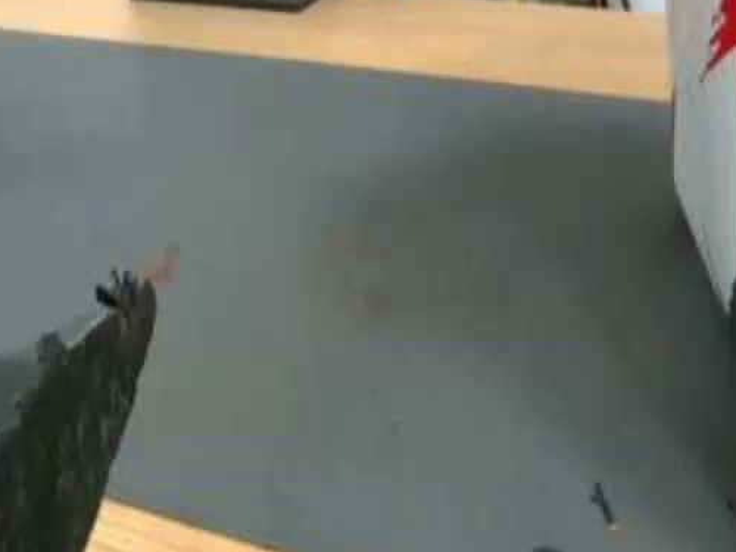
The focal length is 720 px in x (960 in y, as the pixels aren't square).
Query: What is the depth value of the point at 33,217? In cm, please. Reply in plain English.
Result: Seen from the camera, the point at 33,217 lies at a depth of 40.3 cm.
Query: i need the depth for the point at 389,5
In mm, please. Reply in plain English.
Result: The point at 389,5 is at a depth of 754 mm.
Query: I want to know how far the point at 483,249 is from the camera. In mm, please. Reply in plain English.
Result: The depth of the point at 483,249 is 361 mm.
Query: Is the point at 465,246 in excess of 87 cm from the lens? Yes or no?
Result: No
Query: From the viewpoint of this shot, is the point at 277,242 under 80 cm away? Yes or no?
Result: Yes
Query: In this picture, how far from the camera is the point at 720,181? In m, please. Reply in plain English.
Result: The point at 720,181 has a depth from the camera of 0.241 m.
